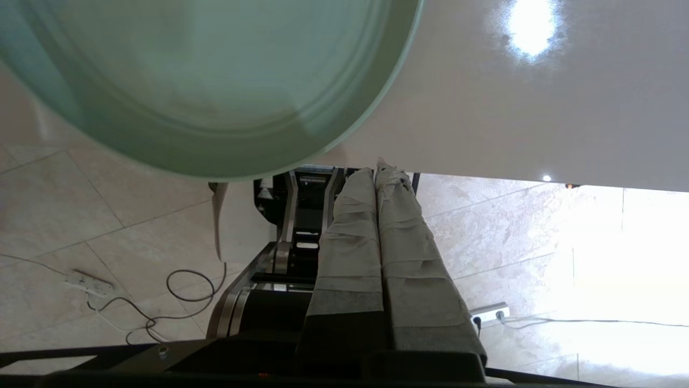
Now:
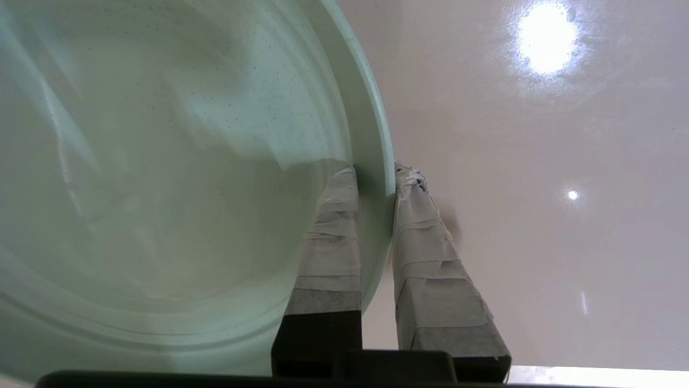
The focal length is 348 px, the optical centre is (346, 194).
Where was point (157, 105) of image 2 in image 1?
out of view
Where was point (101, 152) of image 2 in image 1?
out of view
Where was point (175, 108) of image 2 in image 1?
out of view
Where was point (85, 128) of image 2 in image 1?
out of view
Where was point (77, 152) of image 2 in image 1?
out of view
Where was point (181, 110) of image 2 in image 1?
out of view
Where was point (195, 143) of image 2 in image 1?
out of view
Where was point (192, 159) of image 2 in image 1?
out of view
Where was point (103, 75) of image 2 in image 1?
out of view
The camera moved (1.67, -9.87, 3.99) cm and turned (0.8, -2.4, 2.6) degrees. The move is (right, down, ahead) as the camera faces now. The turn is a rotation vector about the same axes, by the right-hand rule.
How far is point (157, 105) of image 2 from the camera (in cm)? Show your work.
In image 1: out of view, so can't triangulate
Depth ~ 17.4 cm
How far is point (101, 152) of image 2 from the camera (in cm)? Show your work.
In image 1: out of view, so can't triangulate
Depth ~ 17.9 cm
